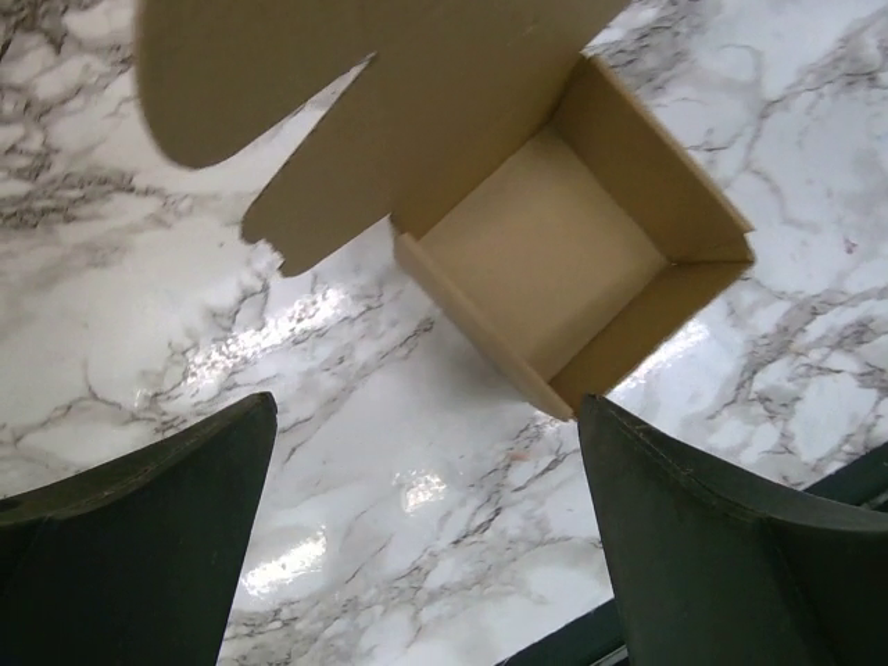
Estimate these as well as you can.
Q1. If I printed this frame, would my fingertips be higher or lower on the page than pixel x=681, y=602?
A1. higher

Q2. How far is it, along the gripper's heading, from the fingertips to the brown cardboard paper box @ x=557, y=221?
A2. approximately 14.5 centimeters

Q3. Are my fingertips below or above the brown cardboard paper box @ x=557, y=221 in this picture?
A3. below

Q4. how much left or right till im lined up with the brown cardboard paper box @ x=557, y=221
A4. 6.3 centimeters to the right

